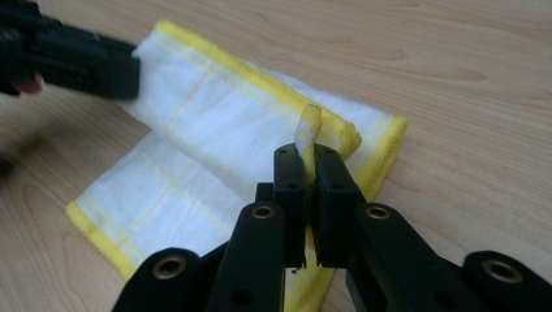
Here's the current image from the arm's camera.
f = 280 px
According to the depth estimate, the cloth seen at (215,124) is 11 cm from the camera.
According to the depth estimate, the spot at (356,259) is 7 cm from the camera.
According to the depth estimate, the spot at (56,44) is 12 cm from the camera.
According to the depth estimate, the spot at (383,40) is 21 cm from the camera.
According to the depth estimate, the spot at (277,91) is 11 cm from the camera.
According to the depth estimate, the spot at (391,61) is 20 cm from the camera.
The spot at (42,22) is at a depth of 13 cm.
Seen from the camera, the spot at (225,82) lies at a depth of 12 cm.
